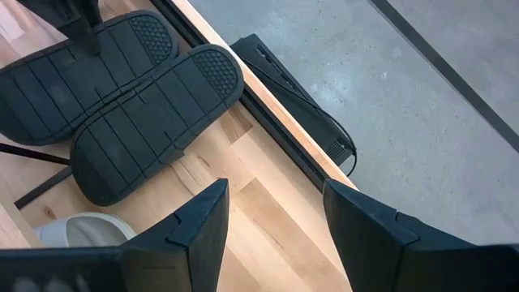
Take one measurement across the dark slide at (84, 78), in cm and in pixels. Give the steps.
Physical span ≈ 8.8 cm
Opposite edges: (68, 40), (98, 109)
Span in pixels = √((98 − 68)² + (109 − 40)²) = 75 px
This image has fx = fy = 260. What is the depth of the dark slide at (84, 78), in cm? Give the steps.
Depth = focal length × physical span ÷ span in pixels = 260 × 8.8 ÷ 75 = 30.5 cm
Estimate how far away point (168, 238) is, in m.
0.061
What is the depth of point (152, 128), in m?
0.292
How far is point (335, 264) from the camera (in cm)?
35.1
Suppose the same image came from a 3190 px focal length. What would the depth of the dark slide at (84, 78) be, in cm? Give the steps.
Depth = focal length × physical span ÷ span in pixels = 3190 × 8.8 ÷ 75 = 374.3 cm
